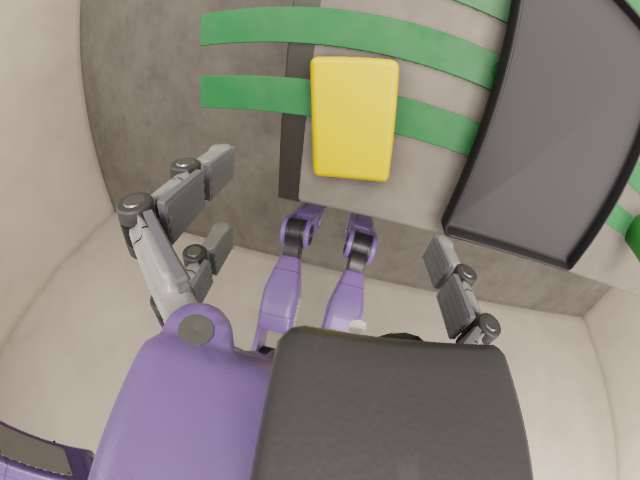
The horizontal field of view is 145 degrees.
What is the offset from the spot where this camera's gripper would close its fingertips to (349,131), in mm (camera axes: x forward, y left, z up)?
(95, -22, 105)

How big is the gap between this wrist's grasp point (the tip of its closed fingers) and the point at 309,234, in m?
0.60

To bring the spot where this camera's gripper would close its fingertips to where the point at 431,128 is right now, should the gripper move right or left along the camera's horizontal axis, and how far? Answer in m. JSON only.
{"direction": "right", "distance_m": 0.115}

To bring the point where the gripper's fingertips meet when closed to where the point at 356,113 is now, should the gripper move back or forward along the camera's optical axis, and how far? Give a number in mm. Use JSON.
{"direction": "forward", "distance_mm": 81}

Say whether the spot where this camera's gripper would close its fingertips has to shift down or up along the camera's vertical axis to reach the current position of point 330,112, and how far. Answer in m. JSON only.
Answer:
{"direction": "up", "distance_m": 0.123}

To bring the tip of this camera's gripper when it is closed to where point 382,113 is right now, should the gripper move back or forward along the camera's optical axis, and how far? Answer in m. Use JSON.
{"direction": "forward", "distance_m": 0.075}

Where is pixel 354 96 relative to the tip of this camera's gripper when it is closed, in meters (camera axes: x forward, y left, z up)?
(0.070, -0.026, 0.134)

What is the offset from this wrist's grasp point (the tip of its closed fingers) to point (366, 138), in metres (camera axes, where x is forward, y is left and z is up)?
(0.096, -0.040, 0.098)

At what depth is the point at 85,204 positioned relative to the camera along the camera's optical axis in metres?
1.34

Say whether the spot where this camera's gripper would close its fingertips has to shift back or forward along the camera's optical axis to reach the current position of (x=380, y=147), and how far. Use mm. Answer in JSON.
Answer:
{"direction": "forward", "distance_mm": 99}

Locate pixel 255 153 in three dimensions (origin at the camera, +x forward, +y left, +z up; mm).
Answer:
(1151, 314, 421)

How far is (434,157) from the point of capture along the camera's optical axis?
0.869ft

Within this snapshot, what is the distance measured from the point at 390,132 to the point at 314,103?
8.5 centimetres

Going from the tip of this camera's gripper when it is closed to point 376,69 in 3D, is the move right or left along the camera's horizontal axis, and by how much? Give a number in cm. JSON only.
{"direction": "right", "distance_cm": 4.6}

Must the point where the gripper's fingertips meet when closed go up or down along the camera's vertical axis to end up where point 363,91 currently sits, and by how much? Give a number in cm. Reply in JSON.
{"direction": "up", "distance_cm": 13.8}

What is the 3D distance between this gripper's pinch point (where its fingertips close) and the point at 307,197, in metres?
0.19

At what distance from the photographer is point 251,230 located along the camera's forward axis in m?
1.48

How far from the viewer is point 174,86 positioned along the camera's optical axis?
96.6 cm

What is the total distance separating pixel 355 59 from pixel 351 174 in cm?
12.9

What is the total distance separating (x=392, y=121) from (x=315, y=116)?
81 mm
